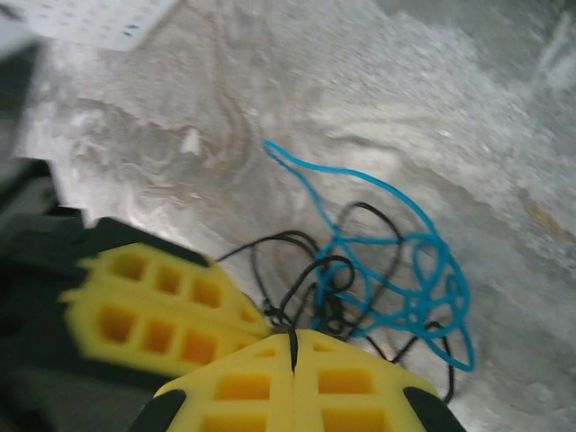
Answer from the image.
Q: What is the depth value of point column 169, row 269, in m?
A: It's 0.11 m away.
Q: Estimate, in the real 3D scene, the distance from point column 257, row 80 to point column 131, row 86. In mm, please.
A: 164 mm
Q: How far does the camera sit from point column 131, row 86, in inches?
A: About 12 in.
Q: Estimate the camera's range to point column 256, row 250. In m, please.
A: Roughly 0.18 m.
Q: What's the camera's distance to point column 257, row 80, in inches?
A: 8 in.
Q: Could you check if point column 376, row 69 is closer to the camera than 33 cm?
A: yes
